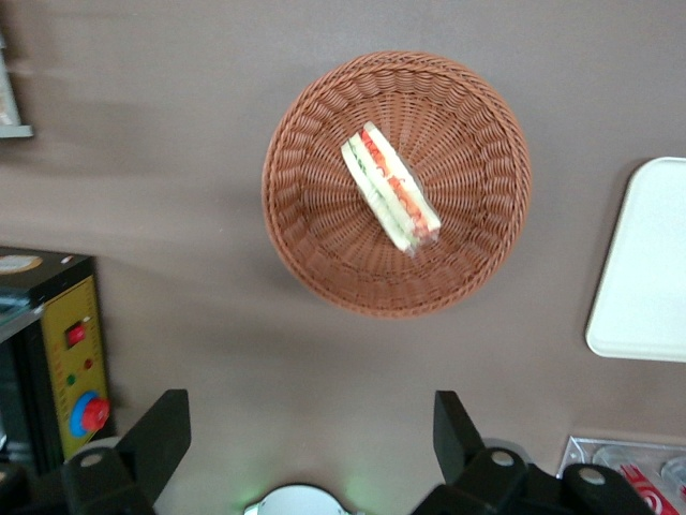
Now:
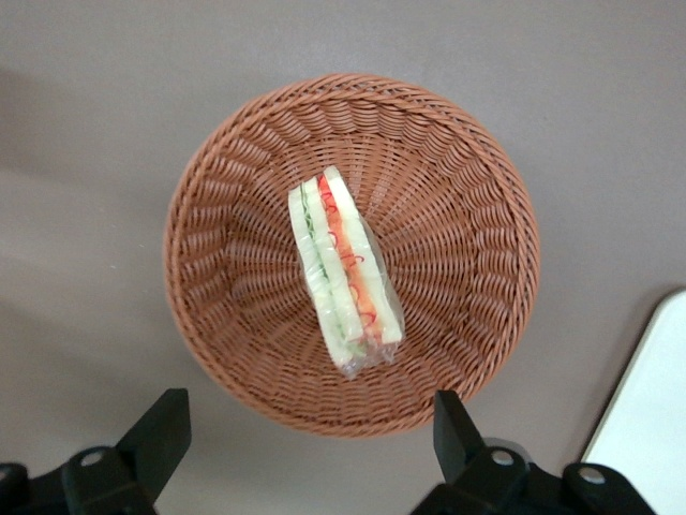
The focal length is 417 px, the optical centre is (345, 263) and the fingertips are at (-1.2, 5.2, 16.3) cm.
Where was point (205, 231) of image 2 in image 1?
[287, 187]
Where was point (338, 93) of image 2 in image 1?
[365, 69]
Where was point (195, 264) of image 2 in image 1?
[284, 212]
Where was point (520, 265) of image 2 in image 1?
[516, 165]
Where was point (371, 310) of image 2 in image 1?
[417, 211]
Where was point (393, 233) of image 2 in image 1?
[420, 161]
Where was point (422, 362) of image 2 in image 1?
[458, 254]
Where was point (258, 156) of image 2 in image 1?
[314, 125]
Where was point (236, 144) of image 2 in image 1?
[300, 120]
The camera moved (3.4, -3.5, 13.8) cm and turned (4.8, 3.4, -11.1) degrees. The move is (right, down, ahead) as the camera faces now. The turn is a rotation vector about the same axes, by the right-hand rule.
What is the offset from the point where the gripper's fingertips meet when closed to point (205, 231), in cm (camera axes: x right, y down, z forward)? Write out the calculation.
Same point in image 1: (287, 187)
Lens distortion: small
Corrected for the turn = (287, 187) rotated by (-4.8, -3.4, 11.1) degrees = (275, 210)
Shift in x = 275 - 205 = 70 px
Pixels from centre = 275 - 345 = -70 px
Depth = (focal length × move right - pixels from centre × move ahead) / shift = (417 × 3.4 - (-70) × 13.8) / 70 = (1417.8 - (-966)) / 70 = 2383.8 / 70 = 34.1 cm
Right of the camera ≈ -11.6 cm
Down from the camera ≈ -2.6 cm
Offset = (right, down, depth) - fingertips = (-11.6, -2.6, 34.1) - (-1.2, 5.2, 16.3) = (-10.4, -7.8, 17.8) cm
Would closing now pinch that exact spot? no
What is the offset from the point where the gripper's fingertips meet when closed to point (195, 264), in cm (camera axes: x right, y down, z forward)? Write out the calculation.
Same point in image 1: (284, 212)
Lens distortion: small
Corrected for the turn = (284, 212) rotated by (-4.8, -3.4, 11.1) degrees = (267, 233)
Shift in x = 267 - 195 = 72 px
Pixels from centre = 267 - 345 = -78 px
Depth = (focal length × move right - pixels from centre × move ahead) / shift = (417 × 3.4 - (-78) × 13.8) / 72 = (1417.8 - (-1076.4)) / 72 = 2494.2 / 72 = 34.6 cm
Right of the camera = (x - centre x) × depth / focal length = (195 - 345) × 34.6 / 417 = -12.4 cm
Down from the camera = (y - centre y) × depth / focal length = (264 - 263) × 34.6 / 417 = 0.1 cm
Offset = (right, down, depth) - fingertips = (-12.4, 0.1, 34.6) - (-1.2, 5.2, 16.3) = (-11.2, -5.1, 18.3) cm
Would closing now pinch that exact spot? no
